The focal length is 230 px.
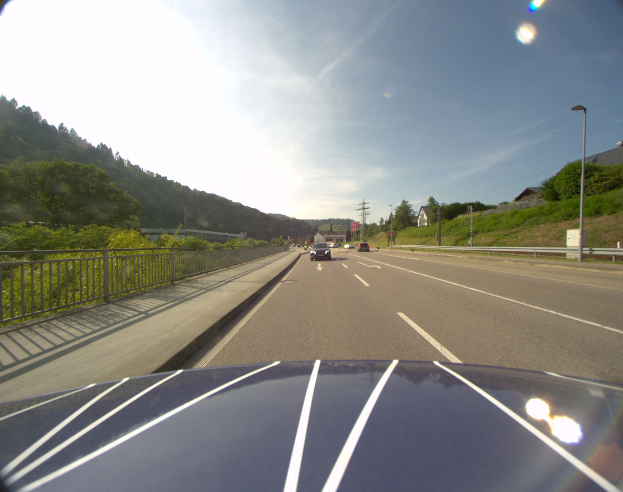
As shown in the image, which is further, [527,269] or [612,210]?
[612,210]

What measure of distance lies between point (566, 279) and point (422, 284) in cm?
568

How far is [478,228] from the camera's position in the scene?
4136 cm

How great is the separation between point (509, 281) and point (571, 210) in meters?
27.6

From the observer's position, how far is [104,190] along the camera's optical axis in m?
74.1

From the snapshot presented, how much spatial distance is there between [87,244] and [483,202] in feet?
339

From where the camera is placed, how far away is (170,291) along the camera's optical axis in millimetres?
7290

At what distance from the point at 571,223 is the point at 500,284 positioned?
2645cm

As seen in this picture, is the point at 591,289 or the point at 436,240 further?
the point at 436,240

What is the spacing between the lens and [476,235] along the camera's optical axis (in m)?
40.2

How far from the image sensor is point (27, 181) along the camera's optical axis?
2314 inches

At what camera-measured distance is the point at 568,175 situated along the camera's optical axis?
91.7 ft

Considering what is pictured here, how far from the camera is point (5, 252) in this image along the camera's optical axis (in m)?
29.9

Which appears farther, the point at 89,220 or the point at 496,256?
the point at 89,220

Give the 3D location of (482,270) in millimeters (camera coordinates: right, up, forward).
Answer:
(8820, -1248, 11516)

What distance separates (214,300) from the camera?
636cm

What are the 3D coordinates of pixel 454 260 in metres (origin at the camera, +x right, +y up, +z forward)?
(10.92, -1.13, 17.14)

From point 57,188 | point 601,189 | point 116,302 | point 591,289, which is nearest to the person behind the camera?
point 116,302

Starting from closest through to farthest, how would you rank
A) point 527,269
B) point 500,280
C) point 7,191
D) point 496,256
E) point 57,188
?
point 500,280
point 527,269
point 496,256
point 7,191
point 57,188

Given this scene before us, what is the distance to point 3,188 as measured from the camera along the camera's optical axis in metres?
49.5

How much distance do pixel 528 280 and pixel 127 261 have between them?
13.9 m

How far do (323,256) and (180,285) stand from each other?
14.5 metres

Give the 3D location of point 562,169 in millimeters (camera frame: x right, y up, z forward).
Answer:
(32505, 9949, 28608)
